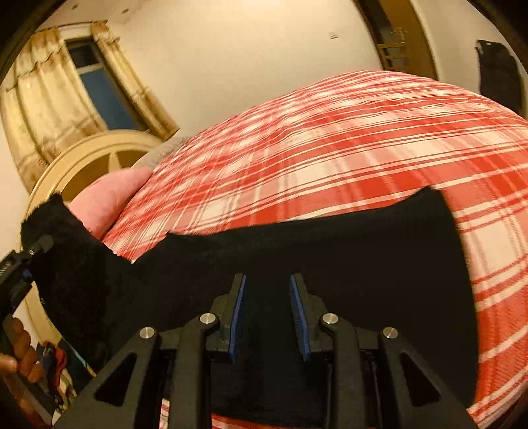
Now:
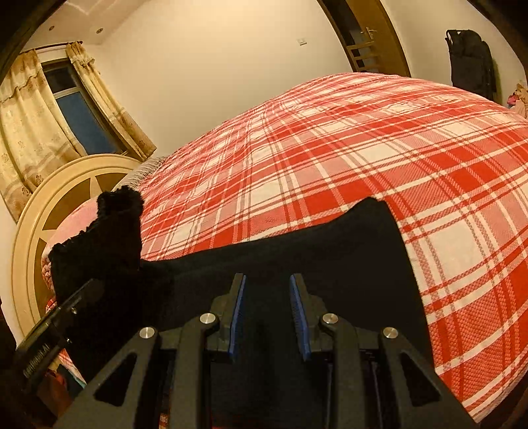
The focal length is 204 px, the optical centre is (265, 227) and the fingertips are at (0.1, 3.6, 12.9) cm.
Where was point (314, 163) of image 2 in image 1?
[361, 151]
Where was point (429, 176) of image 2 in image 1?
[471, 177]
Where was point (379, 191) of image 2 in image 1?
[430, 184]
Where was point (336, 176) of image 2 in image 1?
[384, 165]
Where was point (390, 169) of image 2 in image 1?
[437, 165]
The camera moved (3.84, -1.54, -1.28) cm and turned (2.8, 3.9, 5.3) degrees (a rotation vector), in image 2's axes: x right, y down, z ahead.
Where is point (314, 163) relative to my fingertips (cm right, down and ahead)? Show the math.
Same point in image 1: (361, 151)
Lens distortion: too large to triangulate
Estimated depth ≈ 28.2 cm
Right of the camera ≈ 7.2 cm
Down from the camera ≈ -9.3 cm
Offset = (right, down, depth) − fingertips = (7.2, -9.3, 28.2) − (0.1, 3.6, 12.9) = (7.1, -12.9, 15.3) cm
Is that point where the fingertips would close? no
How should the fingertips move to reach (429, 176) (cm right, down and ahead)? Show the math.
Same point in image 1: (471, 177)
Lens distortion: too large to triangulate
Estimated depth ≈ 16.3 cm
Right of the camera ≈ 17.8 cm
Down from the camera ≈ -5.5 cm
Offset = (right, down, depth) − fingertips = (17.8, -5.5, 16.3) − (0.1, 3.6, 12.9) = (17.7, -9.1, 3.4) cm
Is that point where the fingertips would close? no
